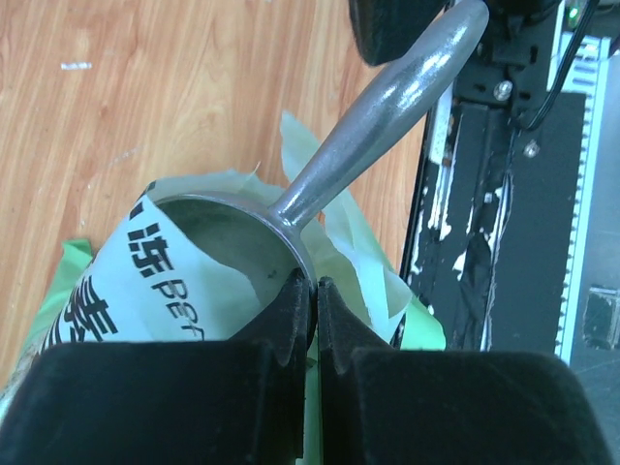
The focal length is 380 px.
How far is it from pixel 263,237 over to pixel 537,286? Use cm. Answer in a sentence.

From pixel 263,237 to pixel 537,286 it is 24.3 centimeters.

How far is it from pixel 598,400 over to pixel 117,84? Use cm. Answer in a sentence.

From pixel 598,400 to pixel 117,84 it is 45.0 centimeters.

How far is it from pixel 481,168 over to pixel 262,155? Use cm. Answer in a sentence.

From pixel 481,168 to pixel 262,155 it is 17.5 centimeters.

